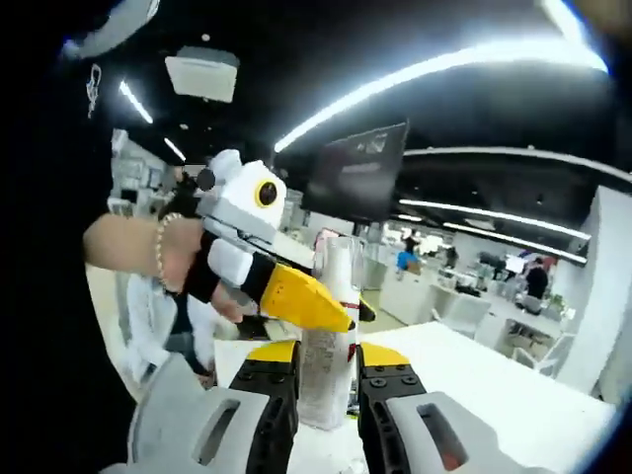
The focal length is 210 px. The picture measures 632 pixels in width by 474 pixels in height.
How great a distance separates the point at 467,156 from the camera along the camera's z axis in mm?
2519

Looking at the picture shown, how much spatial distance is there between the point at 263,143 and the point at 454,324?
186.23 inches

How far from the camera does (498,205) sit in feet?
11.708

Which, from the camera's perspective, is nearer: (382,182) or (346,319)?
(346,319)

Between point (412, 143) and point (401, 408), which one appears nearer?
point (401, 408)

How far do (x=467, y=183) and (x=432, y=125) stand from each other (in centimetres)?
178.5

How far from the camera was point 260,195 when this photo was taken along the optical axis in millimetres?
176

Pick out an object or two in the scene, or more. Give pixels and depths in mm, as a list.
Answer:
- white bottle (326, 351): 100 mm

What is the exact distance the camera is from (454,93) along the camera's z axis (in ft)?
4.832

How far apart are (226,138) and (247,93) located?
6.783 feet

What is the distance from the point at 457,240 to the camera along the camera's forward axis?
5.401 metres

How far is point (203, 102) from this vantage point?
8.006 feet

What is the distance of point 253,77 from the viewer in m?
1.911

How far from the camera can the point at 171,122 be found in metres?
3.106

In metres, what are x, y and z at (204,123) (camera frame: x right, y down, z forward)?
(-2.610, -2.606, 3.266)

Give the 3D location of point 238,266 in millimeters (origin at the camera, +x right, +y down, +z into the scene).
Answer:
(-53, 11, 114)

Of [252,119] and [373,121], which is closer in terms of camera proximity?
[373,121]

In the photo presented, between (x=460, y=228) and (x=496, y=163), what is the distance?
344.2 centimetres
